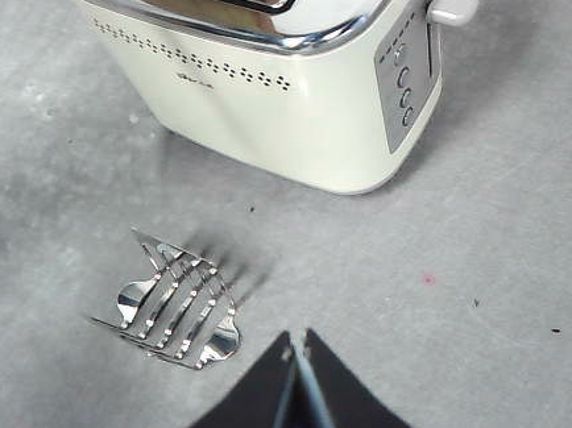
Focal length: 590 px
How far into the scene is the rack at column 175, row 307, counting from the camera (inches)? 18.5 in
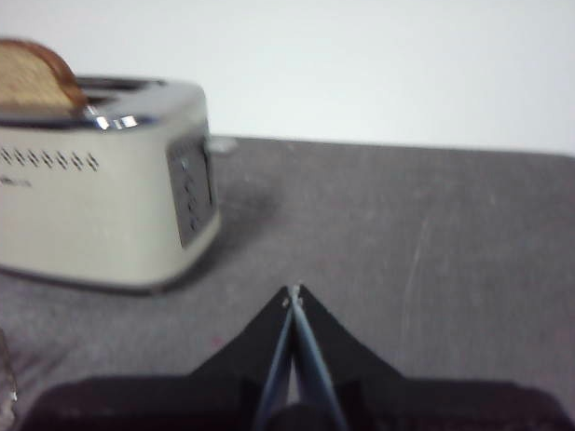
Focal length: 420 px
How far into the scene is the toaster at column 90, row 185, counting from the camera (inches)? 13.5 in
